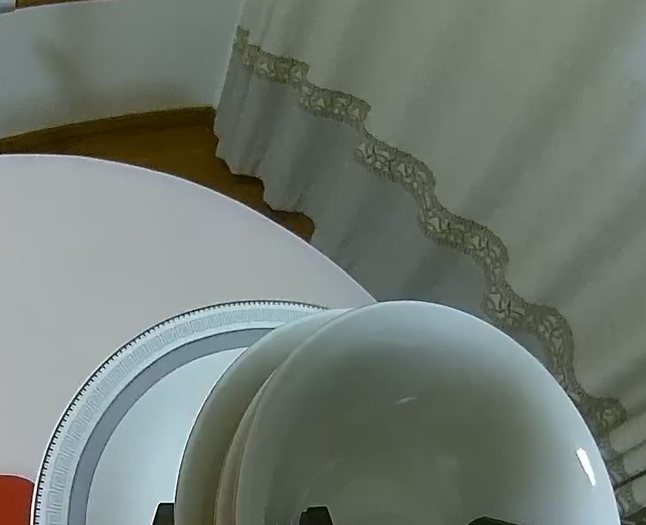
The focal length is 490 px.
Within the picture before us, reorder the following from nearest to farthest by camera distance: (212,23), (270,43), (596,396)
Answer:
(596,396)
(270,43)
(212,23)

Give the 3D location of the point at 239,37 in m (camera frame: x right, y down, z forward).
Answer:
(-0.199, -0.637, 1.270)

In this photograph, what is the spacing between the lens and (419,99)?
2.945 feet

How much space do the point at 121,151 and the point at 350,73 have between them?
2.213 ft

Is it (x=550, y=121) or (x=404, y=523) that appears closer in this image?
(x=404, y=523)

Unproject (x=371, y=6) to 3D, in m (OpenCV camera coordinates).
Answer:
(0.117, -0.524, 0.911)

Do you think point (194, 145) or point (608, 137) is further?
point (194, 145)

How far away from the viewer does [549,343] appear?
33.32 inches

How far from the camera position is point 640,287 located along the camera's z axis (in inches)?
27.75

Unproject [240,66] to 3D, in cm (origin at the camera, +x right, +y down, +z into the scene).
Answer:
(-18.7, -51.5, 120.7)

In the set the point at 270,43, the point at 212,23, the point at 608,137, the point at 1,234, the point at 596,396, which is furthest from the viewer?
the point at 212,23

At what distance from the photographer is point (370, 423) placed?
0.140 metres

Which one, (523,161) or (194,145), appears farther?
(194,145)

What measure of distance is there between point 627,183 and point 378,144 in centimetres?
49.4

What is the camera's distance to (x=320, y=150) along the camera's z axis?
1.173 meters

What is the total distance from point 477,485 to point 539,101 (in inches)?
28.77

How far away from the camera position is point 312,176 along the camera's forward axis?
4.030 ft

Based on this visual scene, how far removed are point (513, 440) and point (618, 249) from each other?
2.309 ft

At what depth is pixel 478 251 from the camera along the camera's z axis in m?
0.896

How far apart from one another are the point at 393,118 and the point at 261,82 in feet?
1.250

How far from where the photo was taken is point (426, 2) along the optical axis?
817mm

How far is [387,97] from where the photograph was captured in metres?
0.949

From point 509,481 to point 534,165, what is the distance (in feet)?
2.390
